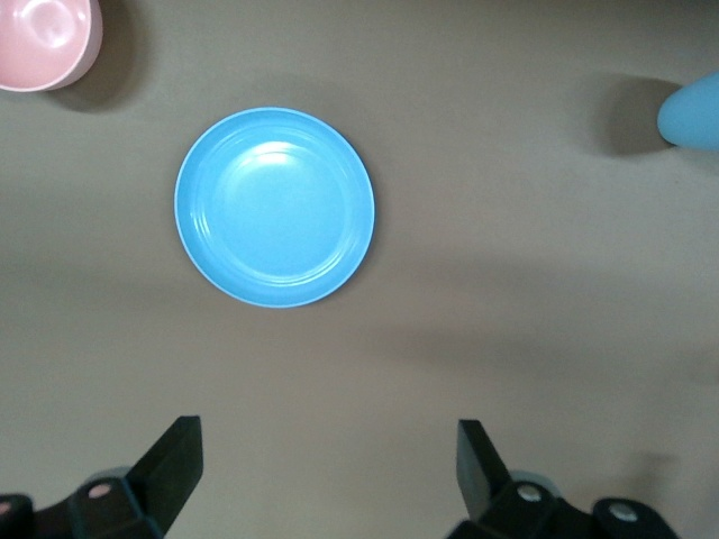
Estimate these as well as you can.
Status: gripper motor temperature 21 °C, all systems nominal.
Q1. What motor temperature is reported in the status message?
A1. 21 °C

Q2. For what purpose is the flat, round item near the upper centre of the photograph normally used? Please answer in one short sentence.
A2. It is normally used for serving or holding food.

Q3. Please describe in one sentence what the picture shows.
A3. The picture shows a round blue plate on a greyish-beige surface, with part of a pink dish at the upper left, part of a rounded blue object at the right edge, and two black gripper fingers at the bottom.

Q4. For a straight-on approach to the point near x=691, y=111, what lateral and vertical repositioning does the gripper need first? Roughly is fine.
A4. Right: 12 inches; up: 7 inches.

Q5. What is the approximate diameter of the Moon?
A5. About 3,475 kilometres

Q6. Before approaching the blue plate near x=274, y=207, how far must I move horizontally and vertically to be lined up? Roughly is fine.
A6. Left: 3 inches; up: 4 inches.

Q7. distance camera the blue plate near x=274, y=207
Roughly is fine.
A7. 18 inches.

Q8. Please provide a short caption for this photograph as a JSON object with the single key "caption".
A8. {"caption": "A blue plate on a plain surface in front of a black gripper"}

